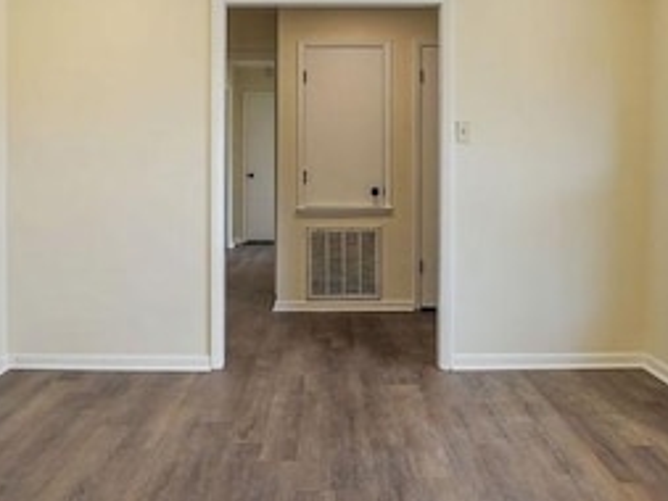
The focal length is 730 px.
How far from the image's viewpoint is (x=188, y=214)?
4086mm

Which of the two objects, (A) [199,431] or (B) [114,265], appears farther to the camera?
(B) [114,265]

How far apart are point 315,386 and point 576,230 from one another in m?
1.70

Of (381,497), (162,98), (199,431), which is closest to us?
(381,497)

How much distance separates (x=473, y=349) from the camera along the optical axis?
4208 millimetres

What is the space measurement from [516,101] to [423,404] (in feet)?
5.69

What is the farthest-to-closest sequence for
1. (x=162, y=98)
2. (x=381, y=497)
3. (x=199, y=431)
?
(x=162, y=98) > (x=199, y=431) > (x=381, y=497)

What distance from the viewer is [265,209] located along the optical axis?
34.1 ft

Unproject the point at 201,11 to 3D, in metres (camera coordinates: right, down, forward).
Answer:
(-0.73, -1.33, 3.94)

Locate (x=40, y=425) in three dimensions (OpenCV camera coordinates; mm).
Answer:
(-1296, 761, 3337)

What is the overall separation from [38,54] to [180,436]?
227 cm

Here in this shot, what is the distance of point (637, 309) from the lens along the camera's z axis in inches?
166

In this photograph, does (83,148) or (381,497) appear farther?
(83,148)

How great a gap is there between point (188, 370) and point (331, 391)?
86 centimetres

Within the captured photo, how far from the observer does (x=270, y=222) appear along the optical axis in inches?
412

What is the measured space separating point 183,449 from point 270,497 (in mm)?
577

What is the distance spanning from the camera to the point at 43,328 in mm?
4190

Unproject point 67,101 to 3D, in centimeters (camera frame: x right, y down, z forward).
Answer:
(-148, -84, 402)

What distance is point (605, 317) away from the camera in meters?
4.22

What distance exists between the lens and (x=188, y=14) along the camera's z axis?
12.9 ft

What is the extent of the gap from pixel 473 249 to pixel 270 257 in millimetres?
5276

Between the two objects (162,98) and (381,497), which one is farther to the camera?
(162,98)

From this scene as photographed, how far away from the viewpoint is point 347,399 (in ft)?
12.2
